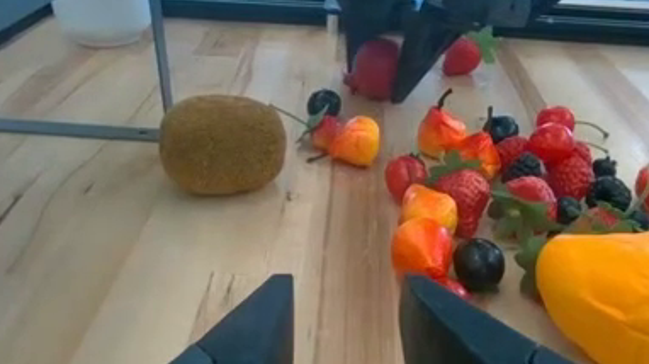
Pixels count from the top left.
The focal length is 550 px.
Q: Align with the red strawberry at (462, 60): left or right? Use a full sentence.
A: To grasp the red strawberry at (462, 60), the jaws have to slide right.
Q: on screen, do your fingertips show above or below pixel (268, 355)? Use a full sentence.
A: The fingertips appear above pixel (268, 355) in the photo.
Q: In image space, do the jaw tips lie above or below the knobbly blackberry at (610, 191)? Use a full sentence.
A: In the picture, the jaw tips are below the knobbly blackberry at (610, 191).
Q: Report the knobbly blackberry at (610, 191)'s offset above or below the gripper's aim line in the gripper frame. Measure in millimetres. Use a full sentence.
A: For the arm to point straight at the knobbly blackberry at (610, 191), its up/down shift in the gripper frame is 45 millimetres down.
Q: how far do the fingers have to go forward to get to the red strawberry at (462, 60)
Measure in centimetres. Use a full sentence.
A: The gripper's remaining advance to be level with the red strawberry at (462, 60) is 38.9 centimetres.
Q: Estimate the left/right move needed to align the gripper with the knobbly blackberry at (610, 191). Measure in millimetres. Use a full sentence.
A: The TCP must translate sideways to align with the knobbly blackberry at (610, 191), by 161 millimetres right.
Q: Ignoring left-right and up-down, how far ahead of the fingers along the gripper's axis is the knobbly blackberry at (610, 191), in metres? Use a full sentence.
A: The approach depth from the fingertips to the knobbly blackberry at (610, 191) is about 0.197 metres.
